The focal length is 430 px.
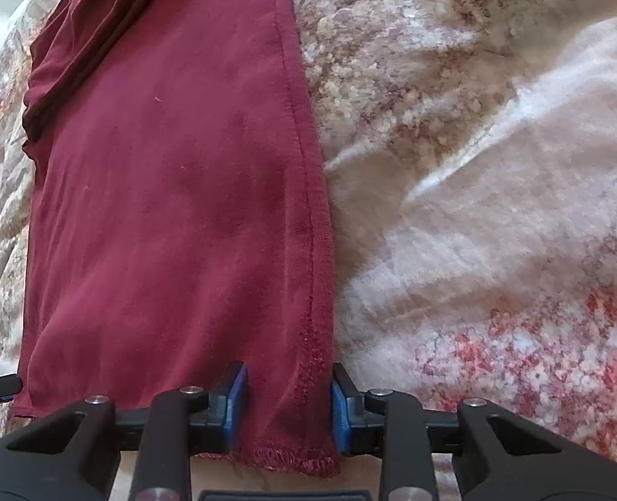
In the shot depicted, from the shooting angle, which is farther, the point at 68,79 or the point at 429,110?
the point at 68,79

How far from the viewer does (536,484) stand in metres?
0.054

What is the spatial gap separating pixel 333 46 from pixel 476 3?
0.211 ft

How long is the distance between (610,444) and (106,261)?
274 mm

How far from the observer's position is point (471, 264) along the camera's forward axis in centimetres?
13.2

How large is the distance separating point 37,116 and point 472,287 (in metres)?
0.467

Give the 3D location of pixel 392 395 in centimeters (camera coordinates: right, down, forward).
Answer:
(2.1, 3.5, 9.9)

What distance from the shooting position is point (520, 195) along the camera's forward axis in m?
0.123

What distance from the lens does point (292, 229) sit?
157 mm

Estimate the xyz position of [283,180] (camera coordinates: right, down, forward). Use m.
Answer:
(-0.010, -0.027, 0.168)

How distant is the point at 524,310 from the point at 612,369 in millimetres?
34

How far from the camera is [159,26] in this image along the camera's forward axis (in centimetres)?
27.5

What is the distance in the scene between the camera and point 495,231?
0.128 m

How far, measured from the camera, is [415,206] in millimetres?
148

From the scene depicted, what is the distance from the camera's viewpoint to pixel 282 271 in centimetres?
15.3

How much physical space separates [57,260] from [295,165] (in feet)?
0.845

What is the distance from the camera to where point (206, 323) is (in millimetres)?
170

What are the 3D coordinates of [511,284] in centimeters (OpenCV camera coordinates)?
(6.3, 1.0, 12.2)

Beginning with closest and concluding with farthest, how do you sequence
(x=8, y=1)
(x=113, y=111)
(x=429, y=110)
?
(x=429, y=110), (x=113, y=111), (x=8, y=1)

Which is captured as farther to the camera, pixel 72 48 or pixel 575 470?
pixel 72 48

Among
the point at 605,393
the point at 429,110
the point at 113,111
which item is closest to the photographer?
the point at 605,393

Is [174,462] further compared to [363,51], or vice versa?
[363,51]

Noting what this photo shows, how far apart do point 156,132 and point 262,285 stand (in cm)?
14.1
